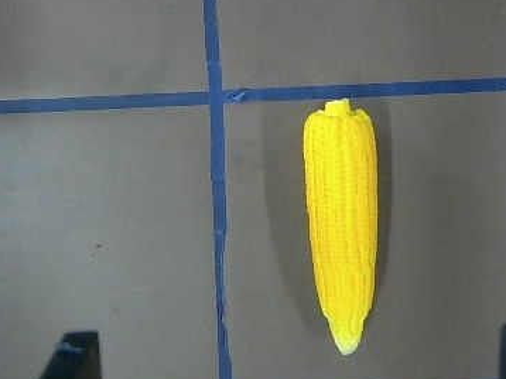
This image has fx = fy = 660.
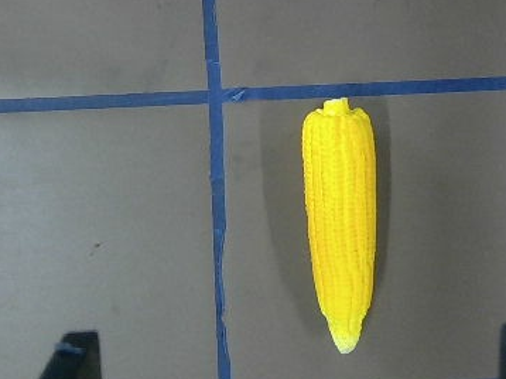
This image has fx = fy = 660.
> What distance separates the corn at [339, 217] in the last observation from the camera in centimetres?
45.4 cm
